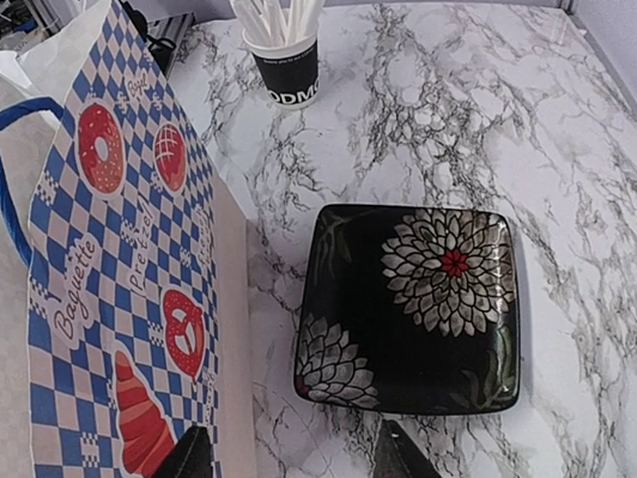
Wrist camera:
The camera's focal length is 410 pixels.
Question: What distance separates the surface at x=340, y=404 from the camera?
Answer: About 0.314 metres.

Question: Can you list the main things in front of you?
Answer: Paper bag, cup of white sticks, square floral dish, marbled surface

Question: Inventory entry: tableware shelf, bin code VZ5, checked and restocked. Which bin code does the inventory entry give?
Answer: The entry gives the bin code VZ5.

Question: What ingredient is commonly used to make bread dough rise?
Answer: Yeast

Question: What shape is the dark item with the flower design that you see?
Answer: Square with rounded corners

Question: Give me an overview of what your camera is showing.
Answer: A dark, glossy square piece with a floral design rests on a white and grey marbled surface. On the left stands a bag with a blue and white checked pattern and pictures of baked goods. A dark cup holding white sticks or utensils is at the top, and two dark gripper tips show at the bottom edge.

